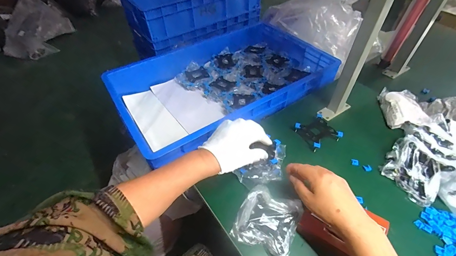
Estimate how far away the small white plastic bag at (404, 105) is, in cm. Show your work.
Endpoints: (377, 96), (431, 121)
Physical size ≈ 16.4 cm
Apparent size = √((431 − 377)² + (121 − 96)²) = 60 px
Focal length ≈ 240 px
Depth = focal length × physical size ÷ apparent size = 240 × 16.4 ÷ 60 = 65.6 cm
